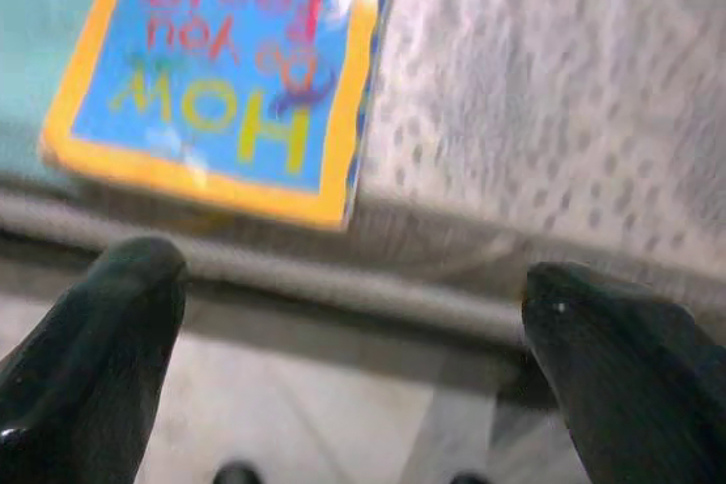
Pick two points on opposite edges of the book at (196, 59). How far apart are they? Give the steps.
Real size ≈ 17.0 cm
Edge pixels: (80, 35), (369, 95)
Apparent size = √((369 - 80)² + (95 - 35)²) = 295 px
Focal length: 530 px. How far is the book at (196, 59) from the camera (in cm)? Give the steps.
Distance from the camera = focal length × real size / apparent size = 530 × 17.0 / 295 = 30.5 cm
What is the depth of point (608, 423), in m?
0.076
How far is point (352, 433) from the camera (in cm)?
67.3
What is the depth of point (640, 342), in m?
0.069
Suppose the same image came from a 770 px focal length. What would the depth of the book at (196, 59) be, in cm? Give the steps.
Distance from the camera = focal length × real size / apparent size = 770 × 17.0 / 295 = 44.4 cm
